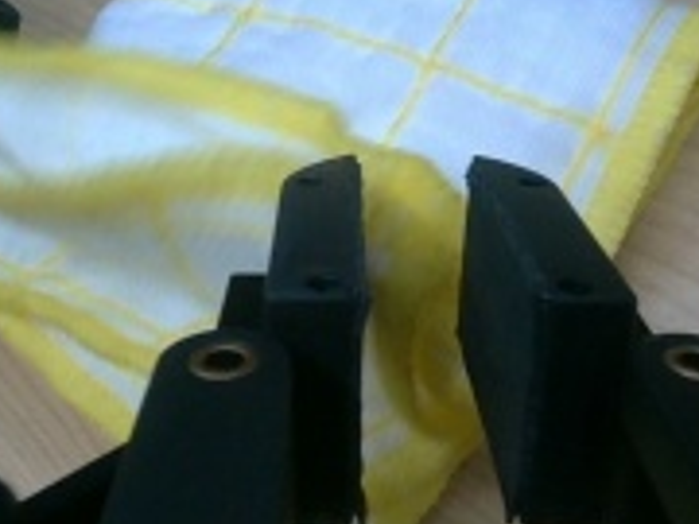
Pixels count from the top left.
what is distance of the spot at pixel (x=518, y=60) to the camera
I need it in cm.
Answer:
~15.7 centimetres.
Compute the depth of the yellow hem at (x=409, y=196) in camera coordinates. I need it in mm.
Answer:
~115 millimetres.
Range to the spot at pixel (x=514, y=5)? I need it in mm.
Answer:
~162 millimetres.
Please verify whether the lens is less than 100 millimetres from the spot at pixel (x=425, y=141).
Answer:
No.
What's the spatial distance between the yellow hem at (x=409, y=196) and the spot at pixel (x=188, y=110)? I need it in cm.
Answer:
~4.2 centimetres.
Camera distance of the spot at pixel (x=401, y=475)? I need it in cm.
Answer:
~11.5 centimetres.
